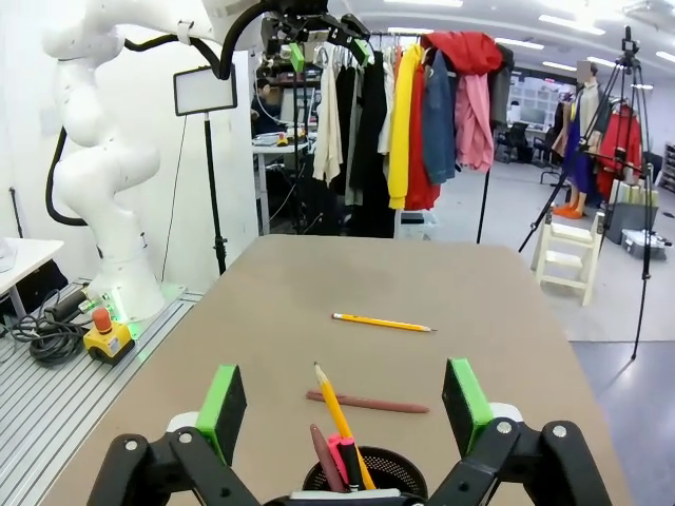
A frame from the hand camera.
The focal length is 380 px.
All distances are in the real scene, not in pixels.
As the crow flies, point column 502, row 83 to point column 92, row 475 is 1.983 m.
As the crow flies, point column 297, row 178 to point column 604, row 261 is 2.761 m.
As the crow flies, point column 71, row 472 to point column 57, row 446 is 0.247 m.
